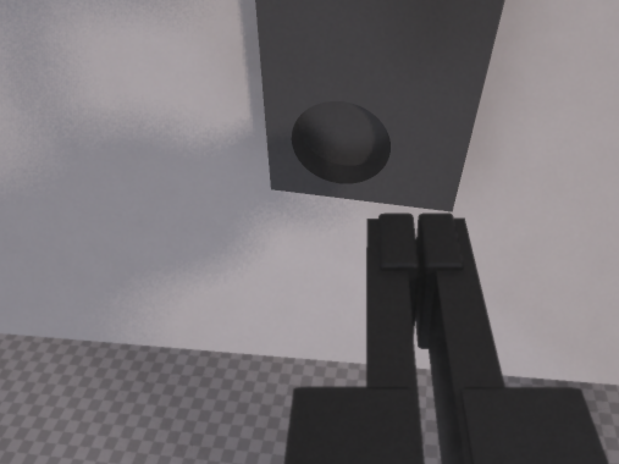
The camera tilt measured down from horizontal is 43 degrees.
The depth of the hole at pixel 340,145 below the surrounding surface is 1.1 cm.
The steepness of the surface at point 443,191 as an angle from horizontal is 0 degrees.
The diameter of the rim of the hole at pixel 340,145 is 3.4 cm.
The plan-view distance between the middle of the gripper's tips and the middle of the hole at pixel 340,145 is 3.0 cm.
